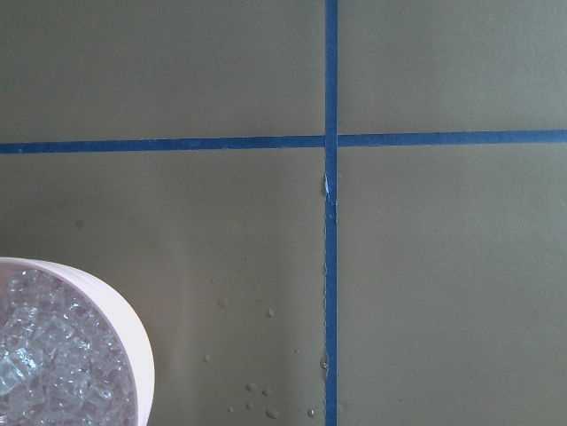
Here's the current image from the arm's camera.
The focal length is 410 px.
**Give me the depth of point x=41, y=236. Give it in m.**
Maybe 0.385 m.

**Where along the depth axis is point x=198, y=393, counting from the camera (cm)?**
Point x=198, y=393 sits about 37.1 cm away.

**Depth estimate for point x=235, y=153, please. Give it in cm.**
The camera is 36.3 cm from point x=235, y=153.

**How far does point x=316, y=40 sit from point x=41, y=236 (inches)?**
It comes to 12.2 in.

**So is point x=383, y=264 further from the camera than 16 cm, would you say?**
yep

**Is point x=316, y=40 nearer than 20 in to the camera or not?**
yep

